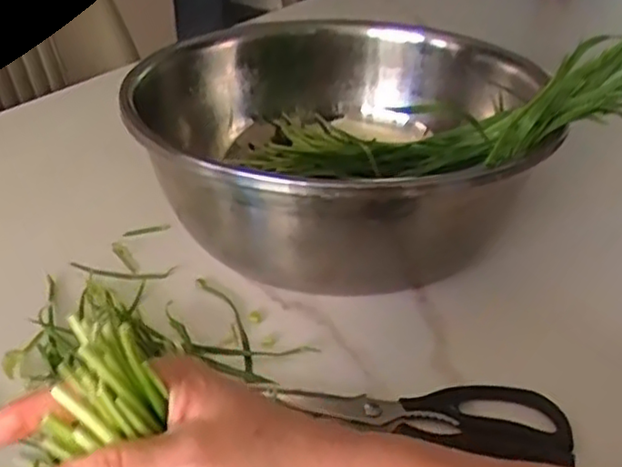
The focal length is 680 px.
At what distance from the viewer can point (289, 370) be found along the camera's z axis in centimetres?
45.7

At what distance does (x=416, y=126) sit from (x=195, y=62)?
216 mm

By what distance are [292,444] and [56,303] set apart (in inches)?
12.42

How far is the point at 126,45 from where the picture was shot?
98.5 centimetres

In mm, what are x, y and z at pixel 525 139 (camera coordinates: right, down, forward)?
(147, -64, 462)

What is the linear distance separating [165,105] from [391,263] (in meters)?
0.23

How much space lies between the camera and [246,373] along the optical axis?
0.46m

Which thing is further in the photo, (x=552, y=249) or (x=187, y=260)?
(x=552, y=249)

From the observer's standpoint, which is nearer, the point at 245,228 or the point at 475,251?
the point at 245,228

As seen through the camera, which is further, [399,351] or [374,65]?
[374,65]

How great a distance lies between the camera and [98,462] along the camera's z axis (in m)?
0.26

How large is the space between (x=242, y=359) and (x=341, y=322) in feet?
0.27

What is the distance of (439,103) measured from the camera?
691mm

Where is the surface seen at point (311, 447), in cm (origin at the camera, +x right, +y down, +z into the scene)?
(0.0, 8.5, 26.8)

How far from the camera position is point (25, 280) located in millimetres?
537

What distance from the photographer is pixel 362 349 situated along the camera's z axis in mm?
484

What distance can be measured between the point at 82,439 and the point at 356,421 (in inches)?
7.64

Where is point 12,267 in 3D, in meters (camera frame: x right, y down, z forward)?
(-0.245, 0.028, 0.555)

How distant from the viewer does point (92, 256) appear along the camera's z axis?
0.57m

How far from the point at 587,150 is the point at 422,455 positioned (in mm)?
454

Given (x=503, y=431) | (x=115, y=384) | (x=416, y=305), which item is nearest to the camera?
(x=115, y=384)

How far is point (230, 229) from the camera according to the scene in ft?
1.71

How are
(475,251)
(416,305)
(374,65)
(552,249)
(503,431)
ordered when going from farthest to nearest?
(552,249)
(374,65)
(475,251)
(416,305)
(503,431)
